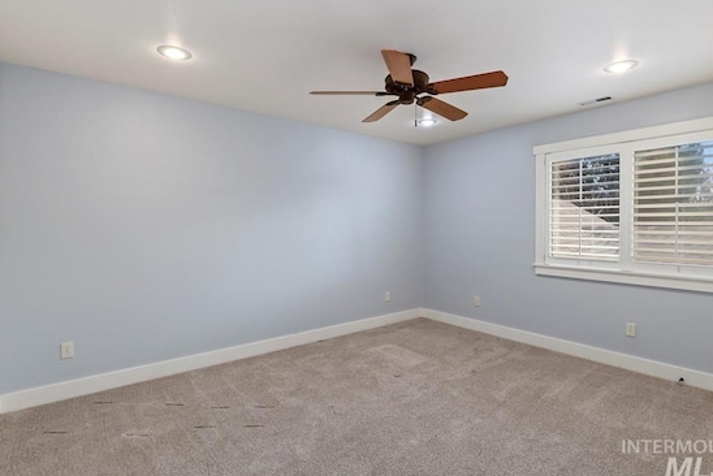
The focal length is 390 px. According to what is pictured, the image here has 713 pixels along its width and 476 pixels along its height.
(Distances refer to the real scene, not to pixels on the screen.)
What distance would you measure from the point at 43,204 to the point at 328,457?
8.83ft

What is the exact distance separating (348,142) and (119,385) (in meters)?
3.31

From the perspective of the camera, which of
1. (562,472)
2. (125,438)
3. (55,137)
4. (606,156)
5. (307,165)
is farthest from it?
(307,165)

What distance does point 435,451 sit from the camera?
2235mm

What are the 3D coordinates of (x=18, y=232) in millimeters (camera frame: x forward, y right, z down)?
(2810, -2397, -42)

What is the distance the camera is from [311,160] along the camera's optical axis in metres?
4.34

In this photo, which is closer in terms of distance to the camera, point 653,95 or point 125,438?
point 125,438

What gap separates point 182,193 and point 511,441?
3.21 m

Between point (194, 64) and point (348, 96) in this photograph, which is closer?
point (194, 64)

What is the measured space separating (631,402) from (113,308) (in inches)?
160

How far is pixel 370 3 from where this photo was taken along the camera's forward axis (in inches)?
78.2

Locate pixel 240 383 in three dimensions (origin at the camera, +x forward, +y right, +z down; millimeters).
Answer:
(3227, -964, 1205)

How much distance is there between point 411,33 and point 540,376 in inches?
114

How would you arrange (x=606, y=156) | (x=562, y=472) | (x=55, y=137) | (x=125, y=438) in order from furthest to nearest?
1. (x=606, y=156)
2. (x=55, y=137)
3. (x=125, y=438)
4. (x=562, y=472)

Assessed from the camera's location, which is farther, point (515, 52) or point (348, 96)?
point (348, 96)

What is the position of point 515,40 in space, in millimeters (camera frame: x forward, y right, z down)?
(2377, 987, -1218)

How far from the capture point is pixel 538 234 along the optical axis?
4.13 metres

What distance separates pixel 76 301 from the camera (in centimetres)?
302

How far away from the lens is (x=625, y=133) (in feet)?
11.3

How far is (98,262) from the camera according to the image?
10.2ft

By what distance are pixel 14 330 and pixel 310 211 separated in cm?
263

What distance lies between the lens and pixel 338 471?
2071 mm

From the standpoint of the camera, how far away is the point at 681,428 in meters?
2.43
